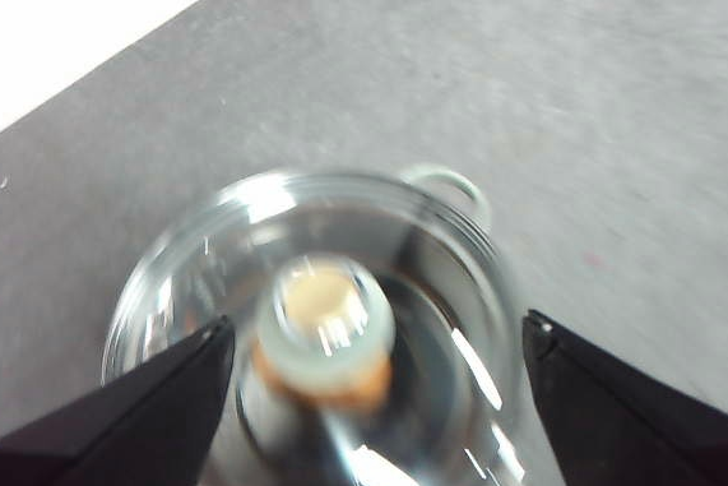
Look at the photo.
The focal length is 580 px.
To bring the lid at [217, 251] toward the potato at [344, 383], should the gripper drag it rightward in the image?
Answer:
yes
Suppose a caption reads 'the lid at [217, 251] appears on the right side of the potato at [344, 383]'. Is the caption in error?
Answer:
yes
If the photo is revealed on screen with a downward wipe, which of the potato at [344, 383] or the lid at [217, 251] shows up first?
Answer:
the lid
